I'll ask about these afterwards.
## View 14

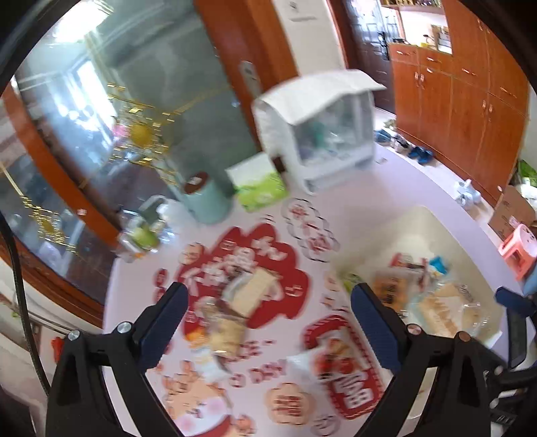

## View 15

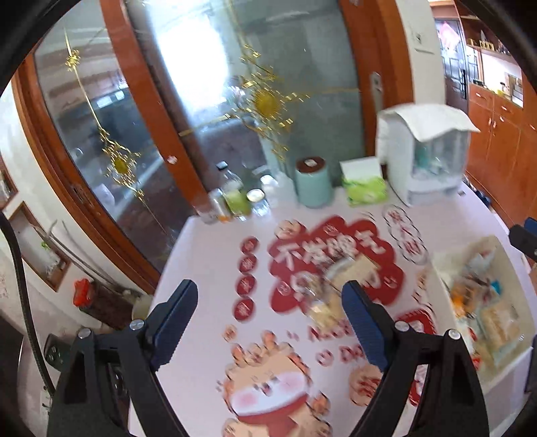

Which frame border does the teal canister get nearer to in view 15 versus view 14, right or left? right
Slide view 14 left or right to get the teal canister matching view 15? right
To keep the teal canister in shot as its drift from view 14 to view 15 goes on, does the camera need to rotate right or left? right
